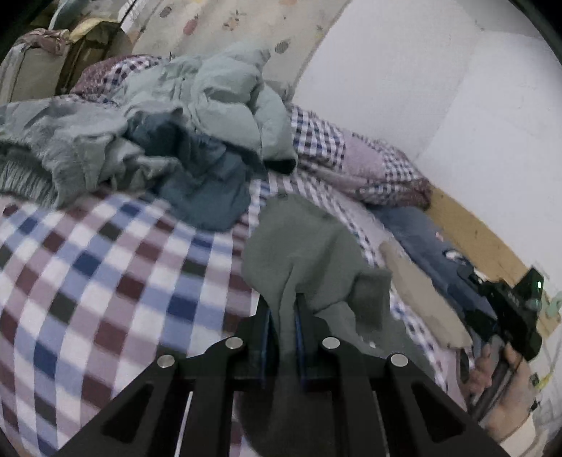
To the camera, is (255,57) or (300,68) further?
(300,68)

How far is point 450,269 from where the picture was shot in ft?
2.108

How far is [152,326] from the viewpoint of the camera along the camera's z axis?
0.455 feet

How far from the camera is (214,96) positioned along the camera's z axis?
0.483 metres

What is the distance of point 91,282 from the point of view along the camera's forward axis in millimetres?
130

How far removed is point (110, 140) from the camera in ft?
0.722

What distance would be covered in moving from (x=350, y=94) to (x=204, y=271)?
55.32 inches

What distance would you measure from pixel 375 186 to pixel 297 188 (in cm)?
54.4

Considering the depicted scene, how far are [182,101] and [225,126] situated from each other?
0.702ft

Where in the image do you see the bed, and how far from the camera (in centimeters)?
(104, 281), 13.9 centimeters

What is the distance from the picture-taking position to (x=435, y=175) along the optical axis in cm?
121.5

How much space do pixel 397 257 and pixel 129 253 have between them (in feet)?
2.110

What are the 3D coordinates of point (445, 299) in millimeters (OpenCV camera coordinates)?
(569, 232, 583)

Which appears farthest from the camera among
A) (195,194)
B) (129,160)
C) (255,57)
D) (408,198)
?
(408,198)

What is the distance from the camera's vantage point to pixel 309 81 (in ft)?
3.655

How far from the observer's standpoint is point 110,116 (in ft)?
1.010

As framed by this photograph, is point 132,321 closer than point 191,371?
No

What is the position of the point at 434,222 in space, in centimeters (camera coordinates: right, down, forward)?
(89.8, -4.9, 108.0)

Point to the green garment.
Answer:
[306,252]
